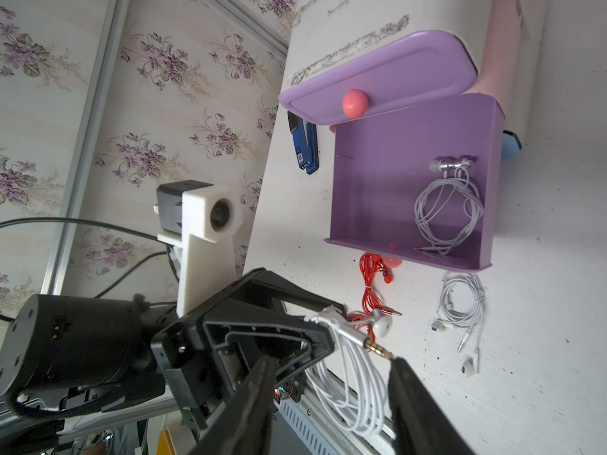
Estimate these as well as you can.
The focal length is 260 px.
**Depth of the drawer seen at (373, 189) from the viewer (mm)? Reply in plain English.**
The drawer seen at (373, 189) has a depth from the camera of 350mm.

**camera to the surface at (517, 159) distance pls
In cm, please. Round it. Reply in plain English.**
The distance between the lens and the surface at (517, 159) is 28cm.

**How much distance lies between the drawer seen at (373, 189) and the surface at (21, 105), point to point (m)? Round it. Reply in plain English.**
The distance from the drawer seen at (373, 189) to the surface at (21, 105) is 0.67m.

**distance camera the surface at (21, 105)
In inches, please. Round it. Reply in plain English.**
In this image, the depth of the surface at (21, 105) is roughly 21in.

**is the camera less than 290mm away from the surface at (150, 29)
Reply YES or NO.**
NO

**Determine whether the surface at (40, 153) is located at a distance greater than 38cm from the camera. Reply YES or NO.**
YES

